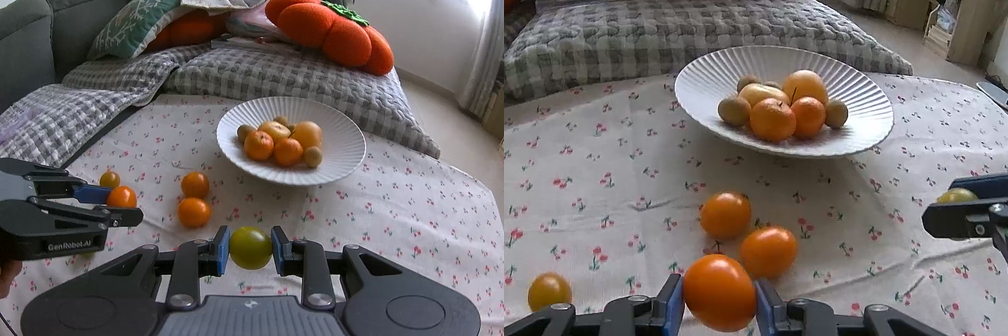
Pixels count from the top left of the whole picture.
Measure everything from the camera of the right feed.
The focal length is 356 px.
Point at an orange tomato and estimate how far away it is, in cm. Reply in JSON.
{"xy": [720, 292], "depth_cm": 13.8}
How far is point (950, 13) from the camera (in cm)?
146.6
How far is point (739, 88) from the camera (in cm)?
34.6
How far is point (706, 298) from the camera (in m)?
0.138
